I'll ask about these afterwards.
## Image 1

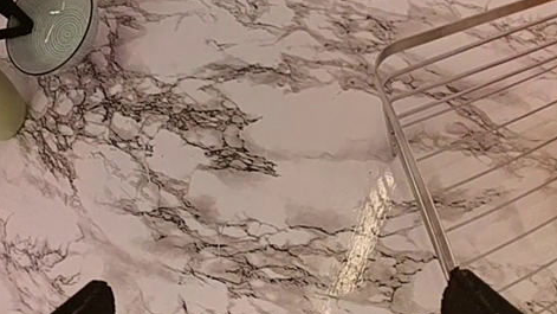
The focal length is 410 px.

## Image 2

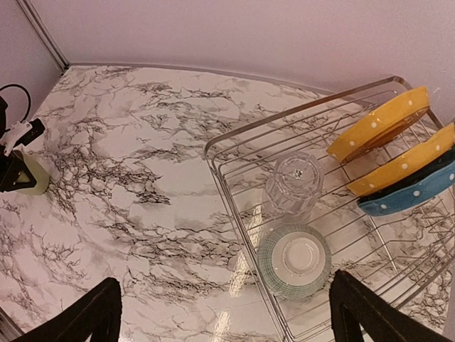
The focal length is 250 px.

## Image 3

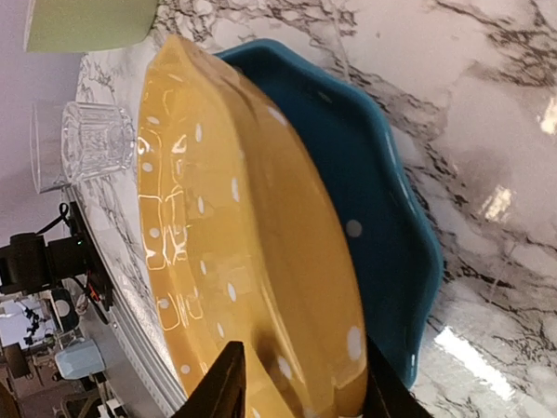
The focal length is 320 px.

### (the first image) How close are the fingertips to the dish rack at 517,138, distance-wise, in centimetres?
Approximately 31.3 cm.

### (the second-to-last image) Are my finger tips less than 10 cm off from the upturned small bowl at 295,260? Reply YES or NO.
NO.

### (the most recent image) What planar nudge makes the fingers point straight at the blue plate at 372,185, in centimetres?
Right 2.8 cm and up 4.1 cm.

